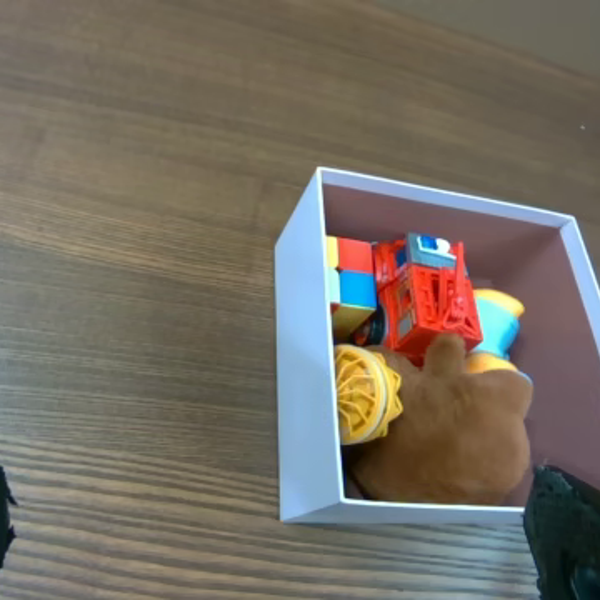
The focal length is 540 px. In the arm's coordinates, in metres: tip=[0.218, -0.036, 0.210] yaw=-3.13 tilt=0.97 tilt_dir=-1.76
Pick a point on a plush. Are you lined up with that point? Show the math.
Plush: at (449, 459)
Where the gripper would land if it went straight down: (153, 555)
Gap right in the image ≈ 0.136 m
Gap up in the image ≈ 0.042 m
Image right, in the arm's axes = (cos(yaw), sin(yaw)) = (cos(-3.13), sin(-3.13)) = (-1.000, -0.012)
Image up, in the arm's axes = (-sin(yaw), cos(yaw)) = (0.012, -1.000)
Move = gap right × image right + gap up × image up = 0.136 × (-1.000, -0.012) + 0.042 × (0.012, -1.000) = (-0.135, -0.044) m
Goal = tip + move = (0.218, -0.036) + (-0.135, -0.044) = (0.083, -0.080) m
Length of the move = √((-0.135)² + (-0.044)²) = 0.142 m
Lined up (within 0.02 m)? 0.142 ≥ 0.02, so no
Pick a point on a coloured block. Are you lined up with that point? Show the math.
Coloured block: at (357, 282)
Where the gripper would land if it went straight down: (153, 555)
Gap right in the image ≈ 0.106 m
Gap up in the image ≈ 0.156 m
Image right, in the arm's axes = (cos(yaw), sin(yaw)) = (cos(-3.13), sin(-3.13)) = (-1.000, -0.012)
Image up, in the arm's axes = (-sin(yaw), cos(yaw)) = (0.012, -1.000)
Move = gap right × image right + gap up × image up = 0.106 × (-1.000, -0.012) + 0.156 × (0.012, -1.000) = (-0.104, -0.157) m
Goal = tip + move = (0.218, -0.036) + (-0.104, -0.157) = (0.114, -0.193) m
Length of the move = √((-0.104)² + (-0.157)²) = 0.188 m
Lined up (within 0.02 m)? 0.188 ≥ 0.02, so no
